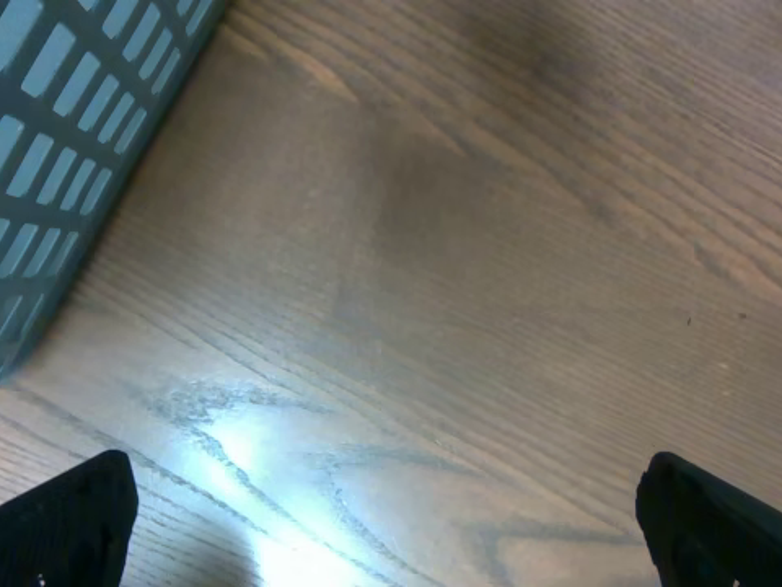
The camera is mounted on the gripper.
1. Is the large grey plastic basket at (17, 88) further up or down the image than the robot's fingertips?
Up
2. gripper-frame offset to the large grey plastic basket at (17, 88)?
Left by 12.3 cm, up by 5.7 cm and forward by 11.8 cm
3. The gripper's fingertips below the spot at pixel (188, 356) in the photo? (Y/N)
Y
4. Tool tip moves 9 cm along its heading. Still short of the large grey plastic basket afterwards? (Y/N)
Y
